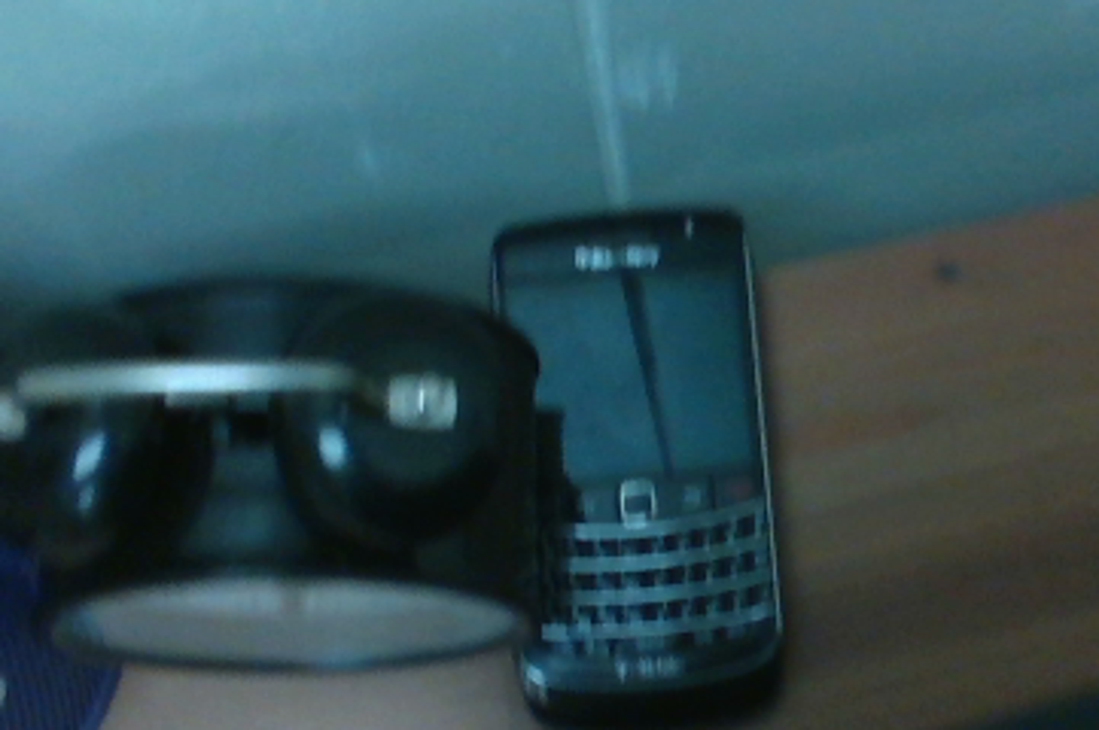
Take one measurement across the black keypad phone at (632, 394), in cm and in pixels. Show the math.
True size ~ 9.7 cm
Endpoints: (618, 216), (657, 695)
Size in pixels = sqrt((657 - 618)**2 + (695 - 216)**2) = 481 px
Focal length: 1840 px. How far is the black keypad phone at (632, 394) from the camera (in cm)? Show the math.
Distance = focal length * true size / size in pixels = 1840 * 9.7 / 481 = 37.1 cm
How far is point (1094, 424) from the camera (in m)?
0.379
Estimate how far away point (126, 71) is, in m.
0.298
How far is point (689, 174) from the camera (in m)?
0.398
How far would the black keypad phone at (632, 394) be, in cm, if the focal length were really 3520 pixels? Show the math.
Distance = focal length * true size / size in pixels = 3520 * 9.7 / 481 = 71.0 cm
